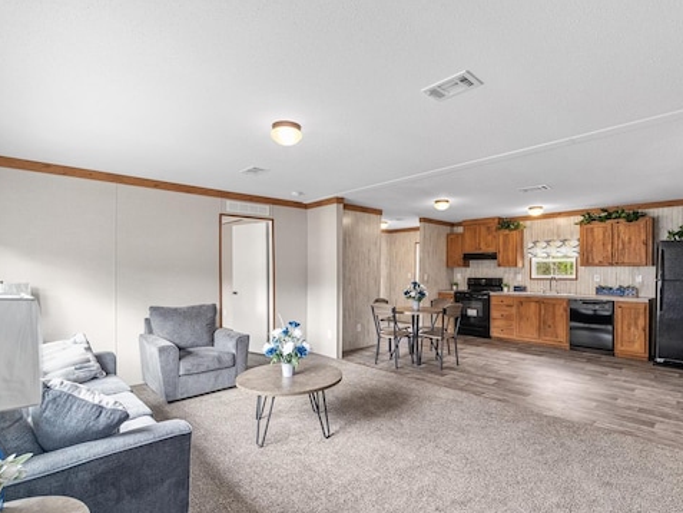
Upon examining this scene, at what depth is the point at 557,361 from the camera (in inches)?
216

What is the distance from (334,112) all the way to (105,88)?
1.46m

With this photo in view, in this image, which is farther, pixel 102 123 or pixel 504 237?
pixel 504 237

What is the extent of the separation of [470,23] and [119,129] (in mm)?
2743

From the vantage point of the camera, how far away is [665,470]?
2.44 meters

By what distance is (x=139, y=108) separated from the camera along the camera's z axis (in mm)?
2665

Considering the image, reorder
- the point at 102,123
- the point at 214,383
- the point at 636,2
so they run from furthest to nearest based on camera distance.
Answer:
1. the point at 214,383
2. the point at 102,123
3. the point at 636,2

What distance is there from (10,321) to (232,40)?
5.19 feet

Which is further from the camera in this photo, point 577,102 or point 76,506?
point 577,102

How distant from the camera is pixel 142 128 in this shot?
3.03 meters

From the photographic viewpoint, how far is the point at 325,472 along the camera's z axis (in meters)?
2.49

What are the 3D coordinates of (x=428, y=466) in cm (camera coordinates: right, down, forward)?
(62, 149, 255)

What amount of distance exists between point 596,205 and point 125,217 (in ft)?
23.5

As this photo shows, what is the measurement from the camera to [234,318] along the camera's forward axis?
6014 millimetres

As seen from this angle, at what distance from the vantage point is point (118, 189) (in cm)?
451

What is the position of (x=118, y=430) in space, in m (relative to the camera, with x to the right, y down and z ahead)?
(-1.09, 0.85, 1.81)

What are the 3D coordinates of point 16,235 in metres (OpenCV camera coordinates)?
(-3.34, -0.21, 3.89)

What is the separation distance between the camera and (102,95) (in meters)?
2.48

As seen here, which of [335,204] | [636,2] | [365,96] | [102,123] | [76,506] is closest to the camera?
[76,506]

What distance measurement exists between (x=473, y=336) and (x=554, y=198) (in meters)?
3.28

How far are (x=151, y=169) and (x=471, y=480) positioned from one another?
14.2ft

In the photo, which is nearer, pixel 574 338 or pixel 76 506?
pixel 76 506

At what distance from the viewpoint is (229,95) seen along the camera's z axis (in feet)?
8.06
